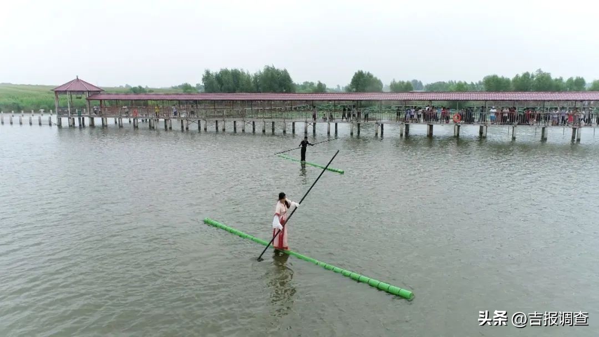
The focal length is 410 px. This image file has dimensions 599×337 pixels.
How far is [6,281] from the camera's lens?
10141 millimetres

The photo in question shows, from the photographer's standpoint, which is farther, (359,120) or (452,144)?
(359,120)

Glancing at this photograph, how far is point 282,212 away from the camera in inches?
450

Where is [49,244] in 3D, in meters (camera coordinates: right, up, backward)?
(-7.49, -2.29, -12.34)

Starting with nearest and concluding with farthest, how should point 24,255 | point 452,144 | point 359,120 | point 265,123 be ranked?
point 24,255
point 452,144
point 359,120
point 265,123

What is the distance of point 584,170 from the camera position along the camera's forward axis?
22438 millimetres

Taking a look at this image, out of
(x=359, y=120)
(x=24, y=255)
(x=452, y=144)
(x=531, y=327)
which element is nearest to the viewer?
(x=531, y=327)

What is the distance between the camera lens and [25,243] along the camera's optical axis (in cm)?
1245

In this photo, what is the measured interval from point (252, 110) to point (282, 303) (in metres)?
34.3

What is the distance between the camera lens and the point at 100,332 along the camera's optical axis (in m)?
8.21

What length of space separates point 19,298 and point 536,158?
27.5m

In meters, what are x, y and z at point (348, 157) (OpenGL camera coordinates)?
(3.26, 0.76, -27.66)

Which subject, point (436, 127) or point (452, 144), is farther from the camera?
point (436, 127)

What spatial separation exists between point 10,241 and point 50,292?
4.17 metres

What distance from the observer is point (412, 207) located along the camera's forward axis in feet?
52.4

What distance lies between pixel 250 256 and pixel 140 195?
8.13m

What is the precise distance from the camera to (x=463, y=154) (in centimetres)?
2800

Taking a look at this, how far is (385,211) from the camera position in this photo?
50.9 ft

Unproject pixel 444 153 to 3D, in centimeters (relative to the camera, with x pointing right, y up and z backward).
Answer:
(1015, 107, -2881)

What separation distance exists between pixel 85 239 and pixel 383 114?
31.6 metres

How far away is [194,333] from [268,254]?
382 centimetres

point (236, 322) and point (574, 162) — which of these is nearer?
point (236, 322)

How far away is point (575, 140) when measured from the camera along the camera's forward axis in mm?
34562
